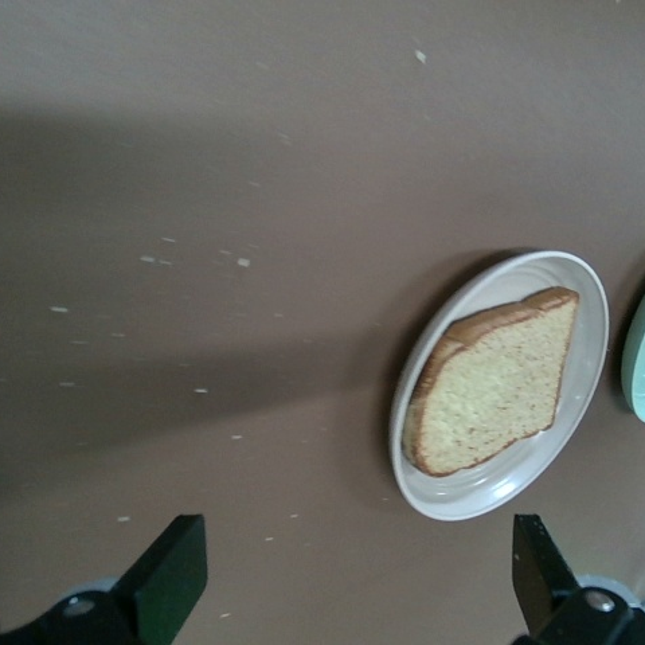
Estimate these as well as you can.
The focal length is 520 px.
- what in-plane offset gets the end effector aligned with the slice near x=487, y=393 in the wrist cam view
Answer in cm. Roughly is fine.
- 7 centimeters to the right; 0 centimeters up.
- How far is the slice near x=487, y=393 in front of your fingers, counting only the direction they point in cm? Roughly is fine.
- Approx. 19 centimeters.
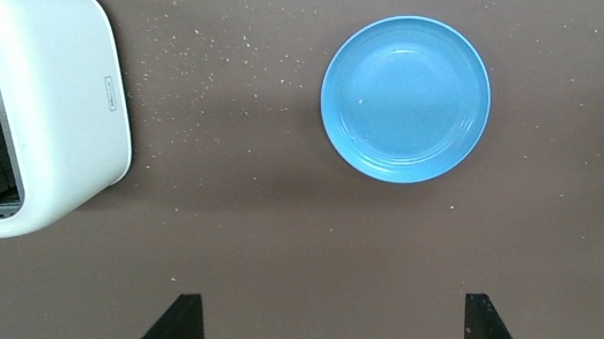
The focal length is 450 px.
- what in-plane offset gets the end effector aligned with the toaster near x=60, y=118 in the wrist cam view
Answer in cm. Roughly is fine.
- 26 centimeters to the left; 6 centimeters up.
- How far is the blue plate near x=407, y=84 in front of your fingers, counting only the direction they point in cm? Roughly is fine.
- Approx. 37 centimeters.
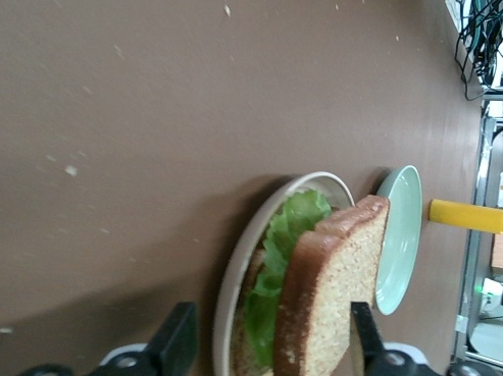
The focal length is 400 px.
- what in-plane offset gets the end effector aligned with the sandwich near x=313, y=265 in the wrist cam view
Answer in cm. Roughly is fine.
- 2 centimeters to the right; 1 centimeter up.
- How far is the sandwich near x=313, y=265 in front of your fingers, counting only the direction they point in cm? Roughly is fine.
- Approx. 5 centimeters.
